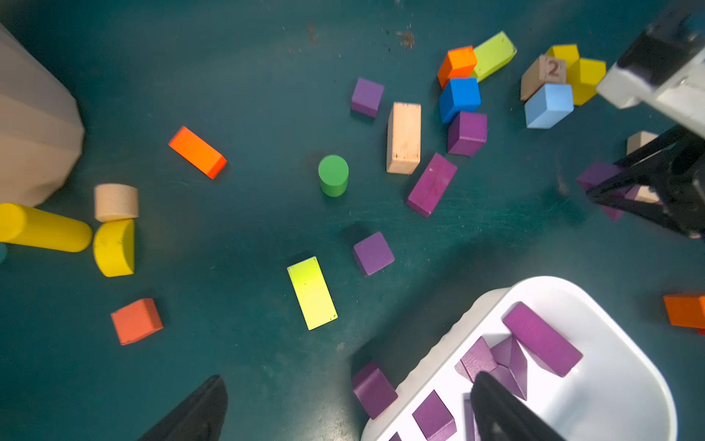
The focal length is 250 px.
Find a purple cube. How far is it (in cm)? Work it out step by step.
Position in the image: (371, 390)
Endpoints: (358, 400), (387, 379)
Size in pixels = √((387 − 358)² + (400 − 379)²) = 36 px
Physical size ≈ 3.0 cm
Depth = focal length × physical size ÷ size in pixels = 250 × 3.0 ÷ 36 = 20.8 cm
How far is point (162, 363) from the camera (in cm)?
23.3
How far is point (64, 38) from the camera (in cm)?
27.4
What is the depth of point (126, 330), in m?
0.222
